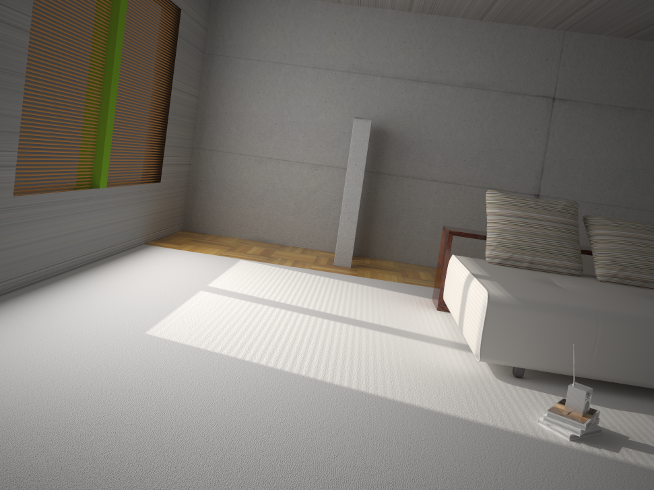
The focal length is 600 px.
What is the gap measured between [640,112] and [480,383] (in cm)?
528

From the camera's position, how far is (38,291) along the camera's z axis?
4.18 metres

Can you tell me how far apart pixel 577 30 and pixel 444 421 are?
19.3 feet

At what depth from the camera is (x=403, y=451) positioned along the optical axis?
2622 millimetres

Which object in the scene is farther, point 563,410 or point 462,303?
point 462,303

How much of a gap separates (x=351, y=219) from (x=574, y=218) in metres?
2.45

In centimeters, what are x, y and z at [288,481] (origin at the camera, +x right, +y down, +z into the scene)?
(-14, 87, 227)

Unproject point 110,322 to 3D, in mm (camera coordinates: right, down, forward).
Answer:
(-1352, 478, 3759)

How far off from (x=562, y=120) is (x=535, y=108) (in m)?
0.36

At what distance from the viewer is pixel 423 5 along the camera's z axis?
685cm

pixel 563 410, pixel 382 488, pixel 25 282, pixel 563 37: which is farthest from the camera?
pixel 563 37

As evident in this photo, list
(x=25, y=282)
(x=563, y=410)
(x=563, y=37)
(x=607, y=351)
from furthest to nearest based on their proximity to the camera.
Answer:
(x=563, y=37) > (x=25, y=282) > (x=607, y=351) > (x=563, y=410)

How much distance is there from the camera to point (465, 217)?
7.55 m

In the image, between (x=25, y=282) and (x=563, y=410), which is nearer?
(x=563, y=410)

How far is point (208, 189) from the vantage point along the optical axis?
7.72 meters

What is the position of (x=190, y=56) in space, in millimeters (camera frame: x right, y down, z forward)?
(-1627, -2255, 6957)

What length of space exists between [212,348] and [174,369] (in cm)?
40

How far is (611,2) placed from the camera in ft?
19.2

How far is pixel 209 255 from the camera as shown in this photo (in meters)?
6.35

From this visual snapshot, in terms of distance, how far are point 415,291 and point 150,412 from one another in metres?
3.72

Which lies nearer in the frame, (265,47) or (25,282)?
(25,282)

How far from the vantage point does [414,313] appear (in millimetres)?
5063

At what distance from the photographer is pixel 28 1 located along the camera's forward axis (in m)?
3.66
